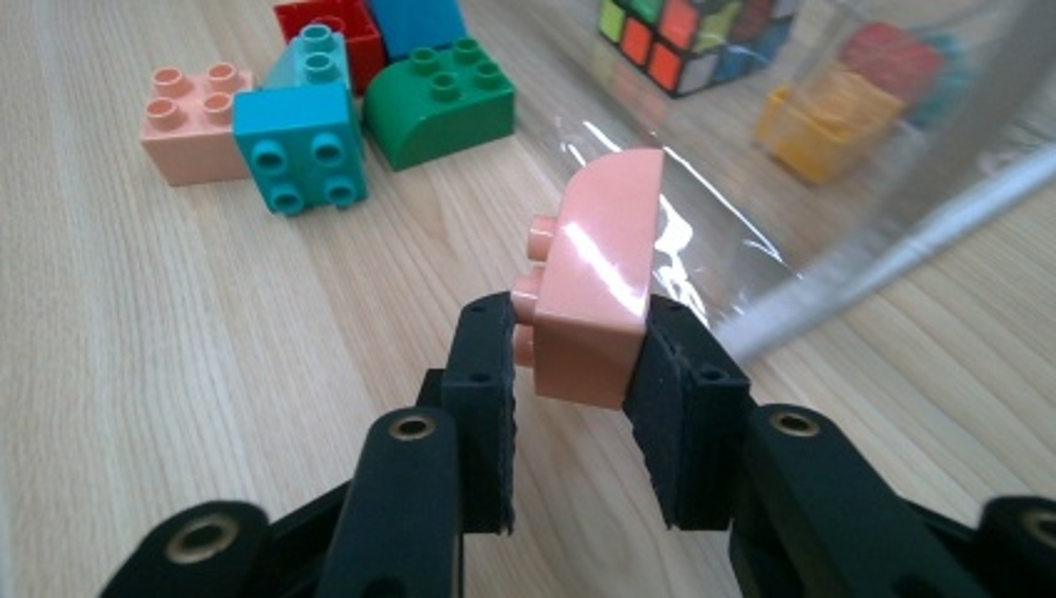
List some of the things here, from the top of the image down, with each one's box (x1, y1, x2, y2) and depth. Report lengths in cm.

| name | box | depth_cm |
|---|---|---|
| clear plastic container | [463, 0, 1056, 359] | 17.7 |
| red toy block | [839, 22, 944, 105] | 19.1 |
| blue toy block | [262, 25, 354, 90] | 16.7 |
| green toy block | [364, 37, 516, 169] | 17.8 |
| yellow toy block | [755, 62, 907, 184] | 18.7 |
| blue toy block | [234, 82, 369, 217] | 15.4 |

